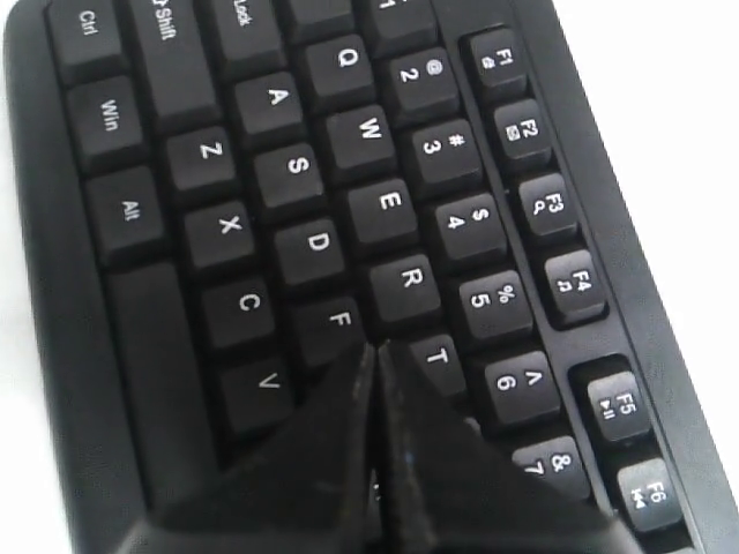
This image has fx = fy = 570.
the spot at <441, 281> distance from lens: 134 mm
distance from camera to the spot at <218, 47>: 141 mm
the spot at <684, 100> distance from viewpoint: 163 mm
